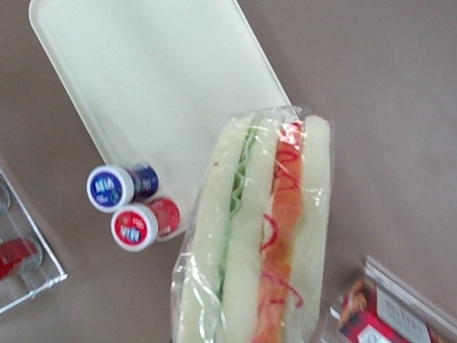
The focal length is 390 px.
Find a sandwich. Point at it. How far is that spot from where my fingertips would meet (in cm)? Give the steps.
Where the fingertips would meet: pixel (244, 336), depth ~ 15.5 cm
Sandwich: pixel (253, 273), depth ~ 13.3 cm
Ahead = object depth - fingertip depth = 13.3 - 15.5 = -2.2 cm
Right of the fingertips ~ 0.5 cm
Down from the fingertips ~ -2.9 cm
Straight-line distance = sqrt(ahead**2 + right**2 + down**2) = sqrt((-2.2)**2 + 0.5**2 + (-2.9)**2) = 3.7 cm
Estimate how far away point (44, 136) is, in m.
0.573
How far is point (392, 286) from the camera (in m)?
0.487
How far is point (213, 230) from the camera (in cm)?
14.3
